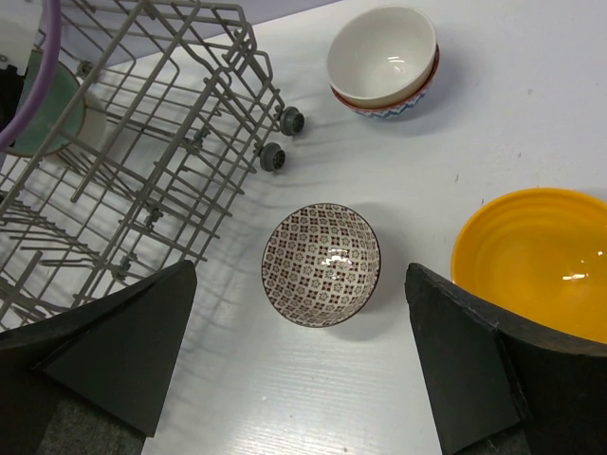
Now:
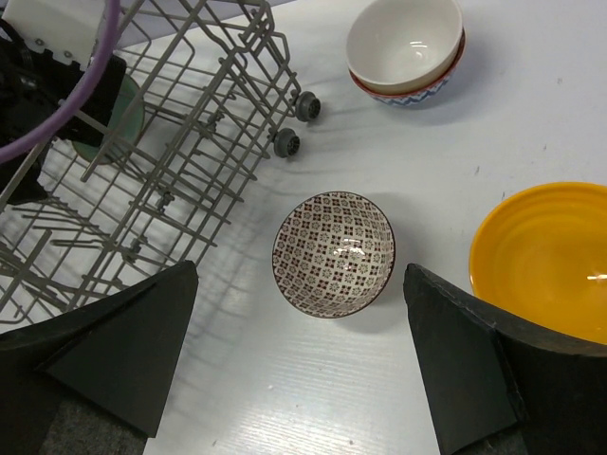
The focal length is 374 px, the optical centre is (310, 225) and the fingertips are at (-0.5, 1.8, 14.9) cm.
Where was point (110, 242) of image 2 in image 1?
[100, 260]
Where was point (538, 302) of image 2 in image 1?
[517, 302]
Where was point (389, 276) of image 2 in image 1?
[376, 283]
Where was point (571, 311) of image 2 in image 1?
[549, 310]
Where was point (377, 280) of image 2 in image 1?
[365, 288]
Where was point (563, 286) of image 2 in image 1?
[541, 286]
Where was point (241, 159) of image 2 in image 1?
[228, 174]
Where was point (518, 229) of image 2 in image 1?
[496, 234]
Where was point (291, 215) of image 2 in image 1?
[279, 228]
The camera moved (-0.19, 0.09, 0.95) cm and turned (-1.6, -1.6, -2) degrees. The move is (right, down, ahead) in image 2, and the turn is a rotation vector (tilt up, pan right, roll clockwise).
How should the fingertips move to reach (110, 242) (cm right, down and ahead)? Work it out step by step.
In image 1: (100, 260)
Lens distortion: small
With the camera's turn undone = (100, 260) rotated by (1.6, 1.6, 2) degrees = (113, 242)
Shift in x = 113 − 110 = 3 px, too small to triangulate
Depth by eye ≈ 29.8 cm
Right of the camera ≈ -16.1 cm
Down from the camera ≈ 1.3 cm
From the fingertips = (right, down, depth) − fingertips = (-16.1, 1.3, 29.8) − (-0.5, 1.8, 14.9) = (-15.6, -0.5, 14.9) cm
Between the fingers? no
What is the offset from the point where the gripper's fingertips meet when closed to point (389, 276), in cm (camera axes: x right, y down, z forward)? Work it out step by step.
In image 1: (376, 283)
Lens distortion: small
With the camera's turn undone = (376, 283) rotated by (1.6, 1.6, 2) degrees = (385, 275)
Shift in x = 385 − 389 = -4 px, too small to triangulate
Depth by eye ≈ 30.5 cm
Right of the camera = (x − centre x) × depth / focal length = (389 − 310) × 30.5 / 374 = 6.4 cm
Down from the camera = (y − centre y) × depth / focal length = (276 − 225) × 30.5 / 374 = 4.2 cm
From the fingertips = (right, down, depth) − fingertips = (6.4, 4.2, 30.5) − (-0.5, 1.8, 14.9) = (6.9, 2.4, 15.6) cm
Between the fingers? no
